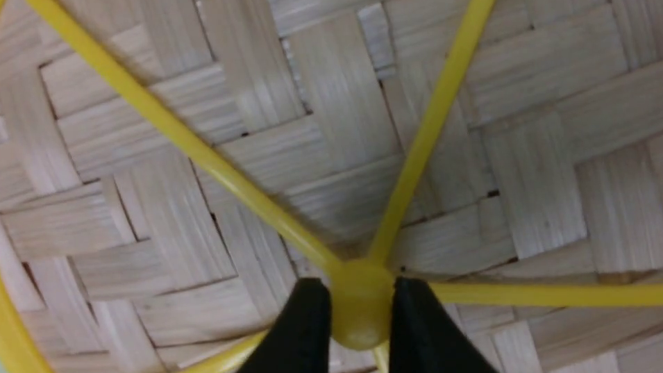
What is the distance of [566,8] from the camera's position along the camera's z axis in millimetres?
124

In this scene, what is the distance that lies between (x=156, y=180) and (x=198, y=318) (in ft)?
0.12

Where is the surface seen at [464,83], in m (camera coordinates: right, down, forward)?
(0.028, -0.022, 0.130)

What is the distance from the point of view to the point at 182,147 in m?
0.14

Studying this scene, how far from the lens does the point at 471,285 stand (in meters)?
0.14

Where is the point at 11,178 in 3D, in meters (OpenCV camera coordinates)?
(-0.076, -0.002, 0.153)

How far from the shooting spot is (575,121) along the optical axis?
131mm

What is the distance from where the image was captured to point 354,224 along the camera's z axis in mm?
143

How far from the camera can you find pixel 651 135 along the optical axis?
130mm

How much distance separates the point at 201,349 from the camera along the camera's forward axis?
16.0 centimetres

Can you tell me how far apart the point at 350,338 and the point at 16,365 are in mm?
95

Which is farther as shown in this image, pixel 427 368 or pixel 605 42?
pixel 605 42

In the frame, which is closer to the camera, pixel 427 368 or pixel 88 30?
pixel 427 368

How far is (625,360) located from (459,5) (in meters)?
0.09

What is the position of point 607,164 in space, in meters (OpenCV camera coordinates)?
(0.059, -0.005, 0.133)

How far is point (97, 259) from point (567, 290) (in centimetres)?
11.2

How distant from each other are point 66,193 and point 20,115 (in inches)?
0.81

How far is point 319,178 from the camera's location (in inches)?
5.53

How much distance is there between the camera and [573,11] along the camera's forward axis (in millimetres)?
124
